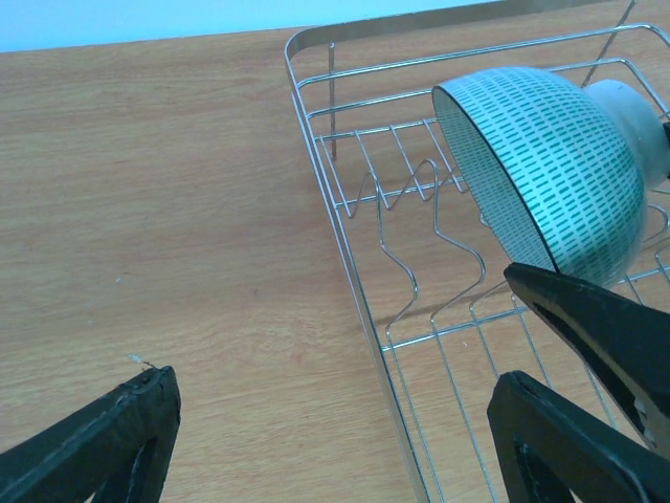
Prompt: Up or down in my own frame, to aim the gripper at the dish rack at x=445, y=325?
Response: Move the gripper down.

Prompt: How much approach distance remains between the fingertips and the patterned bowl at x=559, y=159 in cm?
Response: Roughly 5.5 centimeters.

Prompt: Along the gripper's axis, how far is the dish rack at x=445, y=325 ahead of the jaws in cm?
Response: About 17.2 centimeters.

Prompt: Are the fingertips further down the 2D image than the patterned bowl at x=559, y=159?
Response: Yes.

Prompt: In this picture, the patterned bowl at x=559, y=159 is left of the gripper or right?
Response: Right, no doubt.

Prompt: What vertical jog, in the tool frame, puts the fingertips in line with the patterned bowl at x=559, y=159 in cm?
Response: Offset is 4.2 centimeters up.

